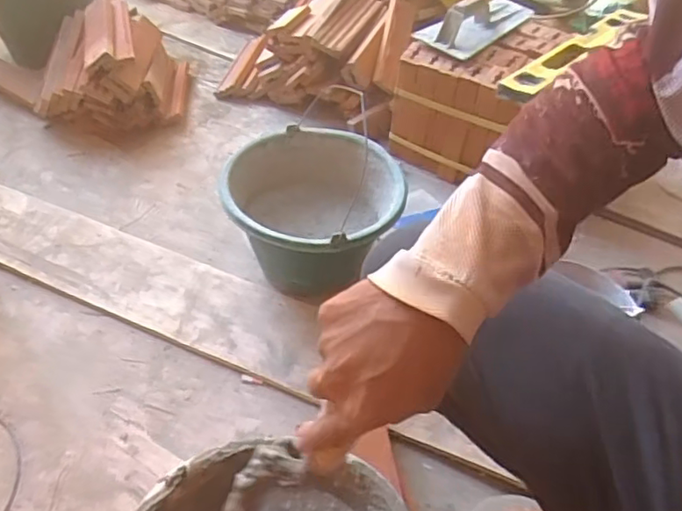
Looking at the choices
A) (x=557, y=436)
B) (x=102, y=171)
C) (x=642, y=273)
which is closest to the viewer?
(x=557, y=436)

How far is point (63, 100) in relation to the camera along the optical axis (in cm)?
112.2

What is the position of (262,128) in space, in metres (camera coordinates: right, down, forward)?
(-0.173, -0.278, 1.240)

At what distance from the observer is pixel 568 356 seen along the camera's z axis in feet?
1.680

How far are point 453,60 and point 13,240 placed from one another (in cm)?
81.2

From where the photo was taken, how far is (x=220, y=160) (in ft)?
3.841

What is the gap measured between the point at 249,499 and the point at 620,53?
398 millimetres

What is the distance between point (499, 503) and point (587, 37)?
0.782 metres

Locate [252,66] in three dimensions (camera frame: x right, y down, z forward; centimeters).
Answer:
(-19.8, -42.1, 125.2)

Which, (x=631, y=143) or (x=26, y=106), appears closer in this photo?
(x=631, y=143)

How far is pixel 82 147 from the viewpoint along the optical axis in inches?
45.83

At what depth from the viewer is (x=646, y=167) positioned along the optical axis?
38.7cm

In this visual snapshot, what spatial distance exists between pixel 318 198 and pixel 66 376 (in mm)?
460

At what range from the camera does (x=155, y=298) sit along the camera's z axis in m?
0.898

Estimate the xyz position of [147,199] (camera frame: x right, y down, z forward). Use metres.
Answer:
(-0.366, -0.107, 1.074)

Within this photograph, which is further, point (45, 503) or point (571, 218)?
point (45, 503)

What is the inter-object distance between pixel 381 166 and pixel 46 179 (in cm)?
65.8

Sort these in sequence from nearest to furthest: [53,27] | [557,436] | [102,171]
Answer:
1. [557,436]
2. [102,171]
3. [53,27]

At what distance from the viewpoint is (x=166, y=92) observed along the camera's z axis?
1.203 m

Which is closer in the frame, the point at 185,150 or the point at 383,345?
the point at 383,345

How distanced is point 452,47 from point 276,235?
50.5cm

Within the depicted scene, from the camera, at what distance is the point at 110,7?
116.8 cm

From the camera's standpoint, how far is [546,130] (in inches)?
14.63
